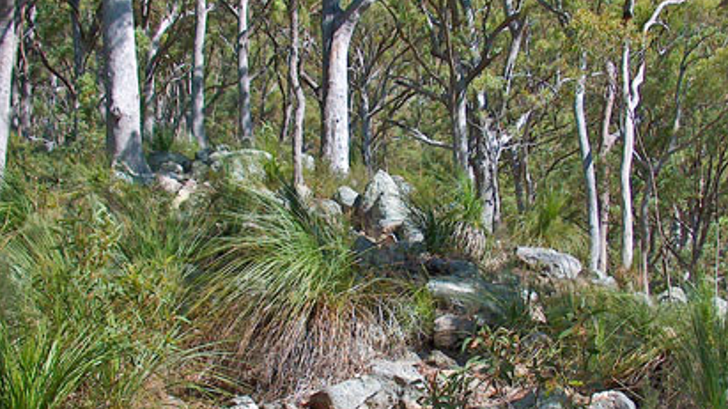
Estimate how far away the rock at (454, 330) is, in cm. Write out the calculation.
Edge pixels: (431, 329), (475, 329)
Real size ≈ 32.5 cm
Size in pixels = 475 - 431 = 44 px
Focal length ≈ 950 px
Depth = focal length · real size / size in pixels = 950 · 32.5 / 44 = 701.7 cm
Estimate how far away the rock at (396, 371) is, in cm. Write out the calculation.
Edge pixels: (370, 372), (420, 368)
Real size ≈ 34.1 cm
Size in pixels = √((420 - 370)² + (372 - 368)²) = 50 px
Depth = focal length · real size / size in pixels = 950 · 34.1 / 50 = 647.9 cm
